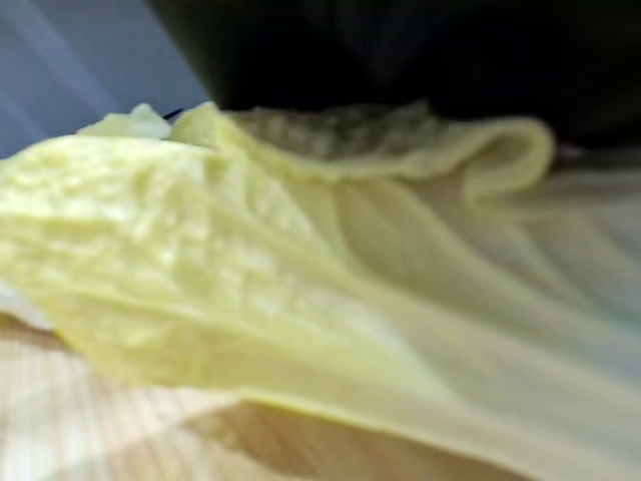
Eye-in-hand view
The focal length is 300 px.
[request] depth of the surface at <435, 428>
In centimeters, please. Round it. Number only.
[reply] 8
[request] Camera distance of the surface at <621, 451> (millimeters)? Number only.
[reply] 76
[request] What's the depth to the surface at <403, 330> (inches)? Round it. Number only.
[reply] 4
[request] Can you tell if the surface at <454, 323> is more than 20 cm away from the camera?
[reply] no
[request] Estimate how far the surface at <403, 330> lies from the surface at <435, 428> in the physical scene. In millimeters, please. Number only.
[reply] 27
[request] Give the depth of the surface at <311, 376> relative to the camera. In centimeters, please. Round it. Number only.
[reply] 10
